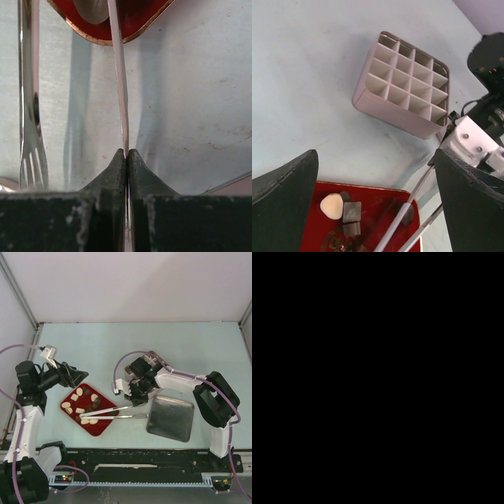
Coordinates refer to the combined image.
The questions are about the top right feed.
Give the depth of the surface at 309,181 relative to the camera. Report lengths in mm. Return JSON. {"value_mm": 129}
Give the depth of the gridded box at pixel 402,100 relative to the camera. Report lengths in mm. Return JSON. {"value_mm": 442}
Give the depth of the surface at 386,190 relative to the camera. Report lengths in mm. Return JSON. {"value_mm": 361}
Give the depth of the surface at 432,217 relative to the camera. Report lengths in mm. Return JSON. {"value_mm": 336}
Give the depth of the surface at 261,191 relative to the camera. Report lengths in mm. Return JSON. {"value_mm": 80}
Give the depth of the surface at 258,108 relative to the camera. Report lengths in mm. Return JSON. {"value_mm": 350}
